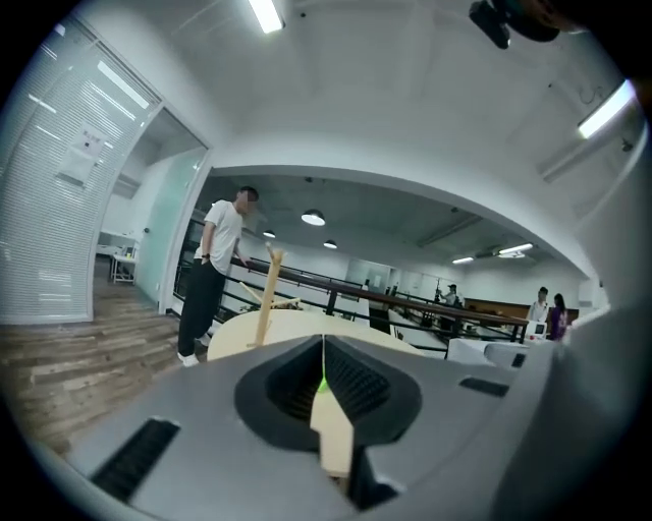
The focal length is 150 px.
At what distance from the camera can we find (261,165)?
61.81 inches

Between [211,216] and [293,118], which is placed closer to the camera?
[211,216]

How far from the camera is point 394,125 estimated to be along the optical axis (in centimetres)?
139.6

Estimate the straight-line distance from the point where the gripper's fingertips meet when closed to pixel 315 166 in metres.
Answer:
1.696

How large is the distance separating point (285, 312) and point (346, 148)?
170.3 centimetres

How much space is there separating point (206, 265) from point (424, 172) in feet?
7.261

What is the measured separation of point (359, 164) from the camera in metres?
1.384

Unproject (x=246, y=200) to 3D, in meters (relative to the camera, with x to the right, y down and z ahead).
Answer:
(-0.742, -0.563, 1.313)

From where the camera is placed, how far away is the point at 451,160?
1.250 metres

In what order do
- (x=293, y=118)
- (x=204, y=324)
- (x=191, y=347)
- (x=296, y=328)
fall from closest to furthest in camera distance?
(x=296, y=328), (x=191, y=347), (x=204, y=324), (x=293, y=118)

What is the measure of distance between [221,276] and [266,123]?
217.5cm

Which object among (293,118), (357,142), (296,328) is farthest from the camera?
(293,118)

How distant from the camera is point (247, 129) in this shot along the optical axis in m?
1.746

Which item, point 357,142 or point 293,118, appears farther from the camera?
point 293,118

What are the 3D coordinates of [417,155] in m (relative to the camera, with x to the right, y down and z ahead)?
(1.001, -1.133, 1.312)

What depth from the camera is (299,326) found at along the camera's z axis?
76.8 cm

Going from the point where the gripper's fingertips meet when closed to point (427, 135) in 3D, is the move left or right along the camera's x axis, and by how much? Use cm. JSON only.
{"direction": "right", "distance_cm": 122.6}

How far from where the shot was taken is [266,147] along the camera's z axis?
160.5cm

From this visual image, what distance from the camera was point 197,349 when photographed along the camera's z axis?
3.673 feet

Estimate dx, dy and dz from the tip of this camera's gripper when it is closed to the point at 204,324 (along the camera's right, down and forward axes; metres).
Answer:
(-1.163, 0.567, 1.083)

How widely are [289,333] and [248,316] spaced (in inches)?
8.99

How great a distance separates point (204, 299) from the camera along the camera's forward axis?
1.107m

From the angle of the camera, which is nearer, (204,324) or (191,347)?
(191,347)

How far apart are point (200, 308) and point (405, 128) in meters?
2.879

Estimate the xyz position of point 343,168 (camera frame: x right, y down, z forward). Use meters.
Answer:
(0.197, -0.922, 1.398)

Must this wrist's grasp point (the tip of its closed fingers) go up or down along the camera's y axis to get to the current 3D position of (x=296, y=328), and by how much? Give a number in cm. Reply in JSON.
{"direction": "down", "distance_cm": 29.3}

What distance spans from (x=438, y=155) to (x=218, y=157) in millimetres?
2836
